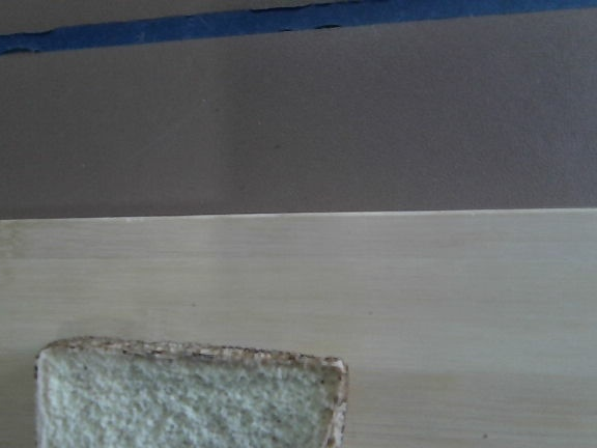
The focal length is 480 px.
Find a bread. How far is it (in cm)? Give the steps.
Pixel: (142, 419)
Edges: (37, 417), (343, 417)
Apparent size = 343 - 37 = 306 px
True size ≈ 10.1 cm
Distance = focal length * true size / apparent size = 480 * 10.1 / 306 = 15.8 cm
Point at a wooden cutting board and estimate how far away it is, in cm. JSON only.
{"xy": [459, 315], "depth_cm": 16.6}
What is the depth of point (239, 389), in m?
0.153
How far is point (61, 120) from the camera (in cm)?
20.6
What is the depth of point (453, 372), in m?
0.166
